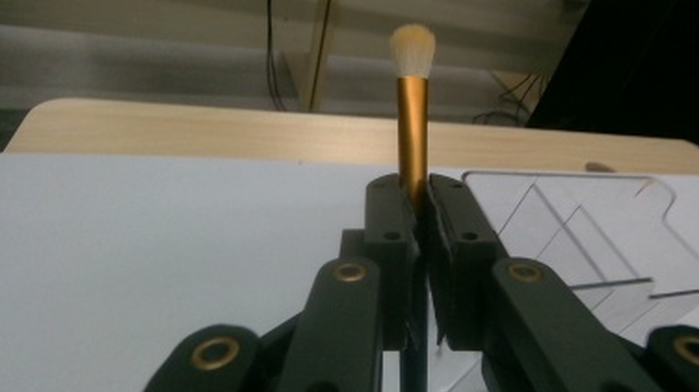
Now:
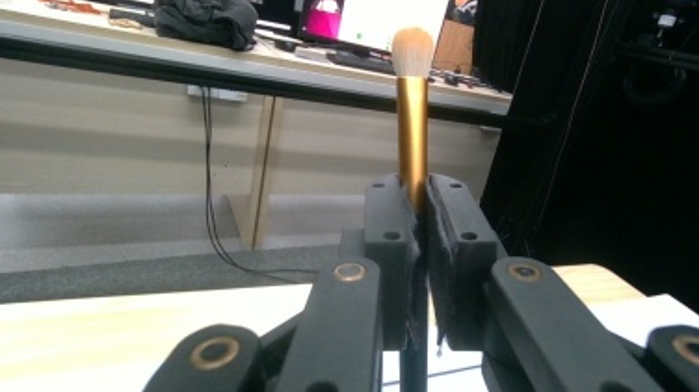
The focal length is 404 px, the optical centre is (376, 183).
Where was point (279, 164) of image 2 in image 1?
[341, 21]
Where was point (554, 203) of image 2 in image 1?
[634, 88]
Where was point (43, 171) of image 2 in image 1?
[112, 12]
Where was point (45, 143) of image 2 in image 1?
out of view
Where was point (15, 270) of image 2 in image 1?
hidden
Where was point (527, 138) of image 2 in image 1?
[620, 8]
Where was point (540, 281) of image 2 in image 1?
on the gripper
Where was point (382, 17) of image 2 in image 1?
out of view
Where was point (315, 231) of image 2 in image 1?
[371, 98]
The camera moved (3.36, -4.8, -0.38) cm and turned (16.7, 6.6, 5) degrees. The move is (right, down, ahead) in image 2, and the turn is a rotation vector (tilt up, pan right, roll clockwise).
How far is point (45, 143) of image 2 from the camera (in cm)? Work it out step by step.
Same point in image 1: out of view, so can't triangulate
Depth by eye ~ 108.8 cm
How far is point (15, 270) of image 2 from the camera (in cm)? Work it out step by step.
Same point in image 1: hidden, so can't triangulate
Depth by eye ~ 118.9 cm
